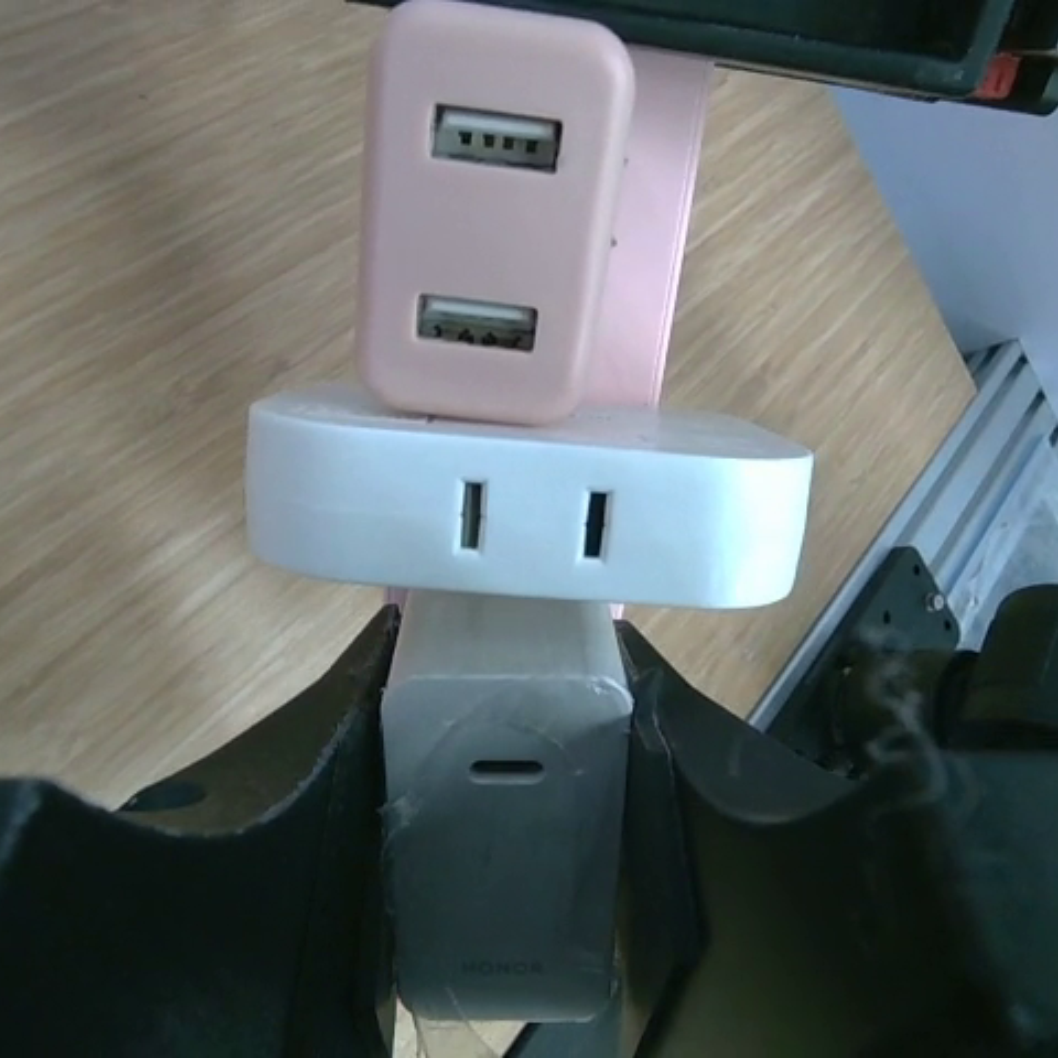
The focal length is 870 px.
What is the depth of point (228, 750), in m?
0.090
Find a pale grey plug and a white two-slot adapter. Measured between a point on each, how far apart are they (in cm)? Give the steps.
Pale grey plug: at (499, 884), depth: about 10.8 cm
White two-slot adapter: at (702, 519), depth: about 9.2 cm
Difference in the image plane: about 5.0 cm
Depth difference = 10.8 - 9.2 = 1.6 cm
Distance = sqrt(difference in the image plane^2 + depth difference^2) = sqrt(5.0^2 + 1.6^2) = 5.2 cm
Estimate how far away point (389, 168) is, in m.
0.092
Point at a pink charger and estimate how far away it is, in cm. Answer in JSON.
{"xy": [492, 221], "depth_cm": 9.3}
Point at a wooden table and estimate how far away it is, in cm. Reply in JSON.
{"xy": [42, 331], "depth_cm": 25.9}
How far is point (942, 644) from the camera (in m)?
0.480
